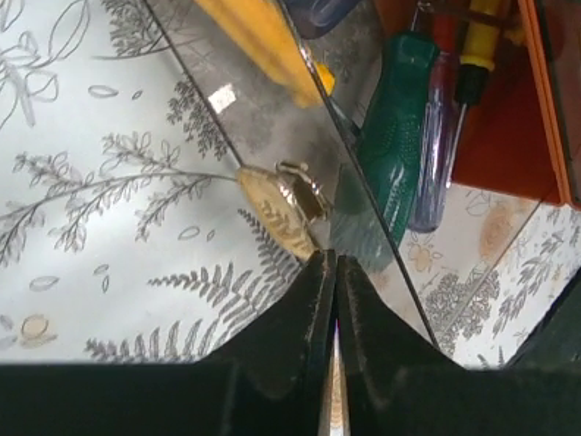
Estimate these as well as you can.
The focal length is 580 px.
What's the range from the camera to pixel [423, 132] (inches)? Looks like 9.2 inches.
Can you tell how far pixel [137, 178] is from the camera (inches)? That's 7.8 inches.
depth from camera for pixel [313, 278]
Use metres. Maybe 0.120 metres.
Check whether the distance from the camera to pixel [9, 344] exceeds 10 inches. No
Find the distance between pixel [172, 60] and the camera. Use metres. Pixel [172, 60] sits about 0.196 metres away.
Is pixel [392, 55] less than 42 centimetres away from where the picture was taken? Yes
